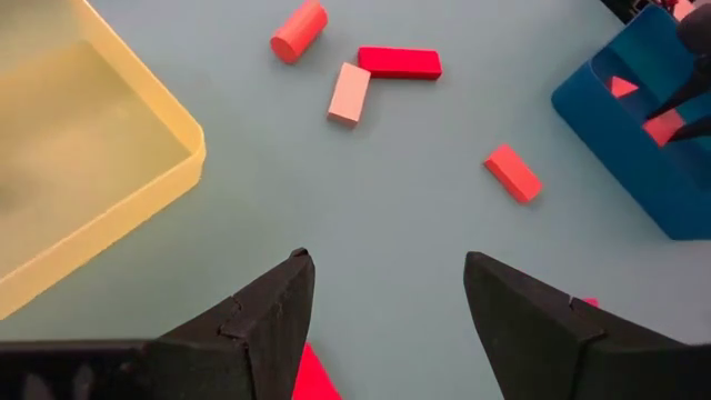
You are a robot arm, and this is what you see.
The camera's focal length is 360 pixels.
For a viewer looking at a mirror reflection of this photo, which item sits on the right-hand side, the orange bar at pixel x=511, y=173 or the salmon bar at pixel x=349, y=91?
the salmon bar
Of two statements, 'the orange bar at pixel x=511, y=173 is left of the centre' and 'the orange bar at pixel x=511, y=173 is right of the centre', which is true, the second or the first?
the second
